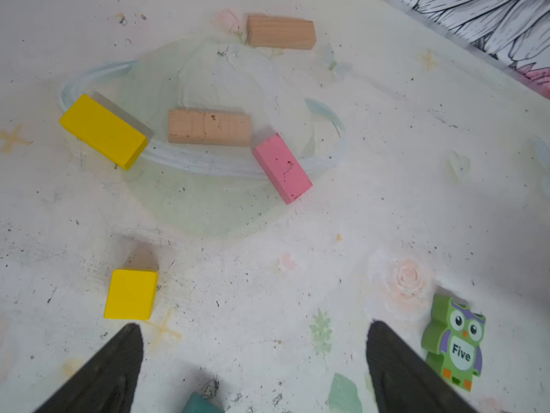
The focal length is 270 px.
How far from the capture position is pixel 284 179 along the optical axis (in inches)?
9.99

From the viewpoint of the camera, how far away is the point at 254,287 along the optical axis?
245mm

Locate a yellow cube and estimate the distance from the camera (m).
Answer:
(131, 294), 0.186 m

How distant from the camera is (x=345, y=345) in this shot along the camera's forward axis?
0.265 metres

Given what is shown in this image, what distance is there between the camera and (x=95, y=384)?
0.068 metres

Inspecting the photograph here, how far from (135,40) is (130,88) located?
0.048m

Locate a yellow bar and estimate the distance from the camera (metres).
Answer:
(104, 131), 0.207 metres

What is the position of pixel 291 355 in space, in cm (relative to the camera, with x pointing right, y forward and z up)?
(1.3, 24.7, -12.1)

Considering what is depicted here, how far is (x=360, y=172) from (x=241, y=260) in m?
0.158

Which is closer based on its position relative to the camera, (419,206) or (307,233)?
(307,233)

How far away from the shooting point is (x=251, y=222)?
0.253 metres

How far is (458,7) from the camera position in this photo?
0.383 m

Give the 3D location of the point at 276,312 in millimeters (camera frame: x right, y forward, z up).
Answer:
(0, 248, -87)

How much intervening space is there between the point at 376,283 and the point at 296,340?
0.098 meters

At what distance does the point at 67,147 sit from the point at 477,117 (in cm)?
47.9

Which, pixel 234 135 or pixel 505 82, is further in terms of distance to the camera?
pixel 505 82

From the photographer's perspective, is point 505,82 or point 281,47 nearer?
point 281,47

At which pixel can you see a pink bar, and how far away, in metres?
[281,167], 0.254 metres

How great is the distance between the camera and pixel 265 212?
0.848ft

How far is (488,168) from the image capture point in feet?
1.200
